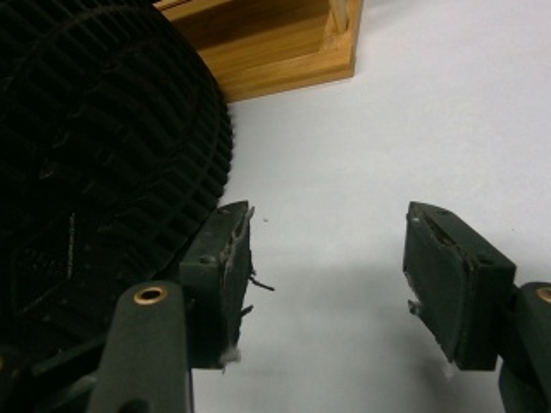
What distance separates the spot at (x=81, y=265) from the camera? Roughly 12.7 cm.
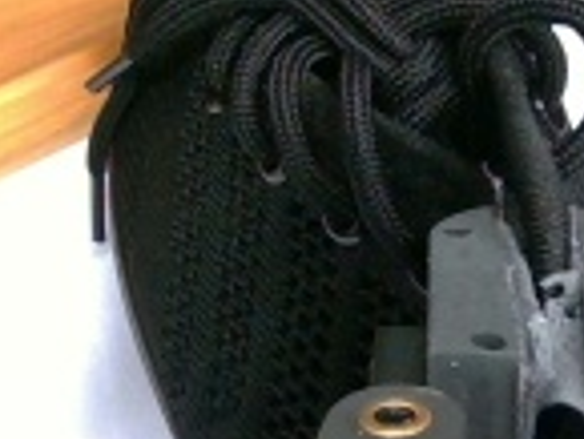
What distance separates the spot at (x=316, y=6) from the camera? Roughly 15.6 cm.
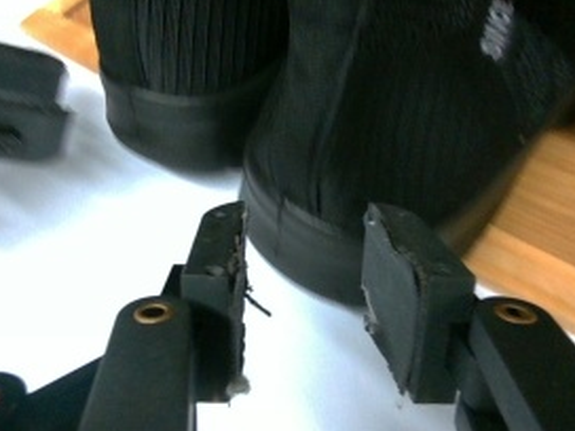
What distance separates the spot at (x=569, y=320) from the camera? Roughly 16.6 cm.
